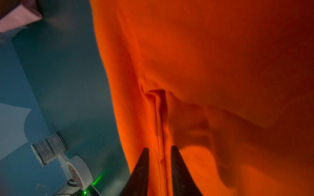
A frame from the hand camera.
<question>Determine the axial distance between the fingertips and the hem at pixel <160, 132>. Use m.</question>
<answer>0.016 metres</answer>
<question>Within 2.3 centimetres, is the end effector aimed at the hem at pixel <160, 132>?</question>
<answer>yes</answer>
